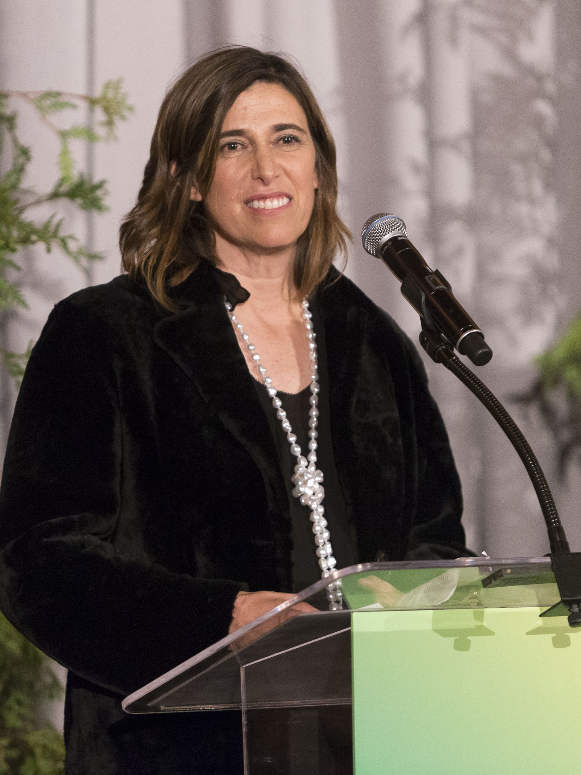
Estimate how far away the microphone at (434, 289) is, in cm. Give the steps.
Opposite edges: (371, 216), (482, 365)
Real span parallel to the image plane ≈ 18.0 cm
Span in the image = √((482 - 371)² + (365 - 216)²) = 186 px
Focal length ≈ 6380 px
Depth = focal length · real span / span in the image = 6380 · 18.0 / 186 = 617.4 cm
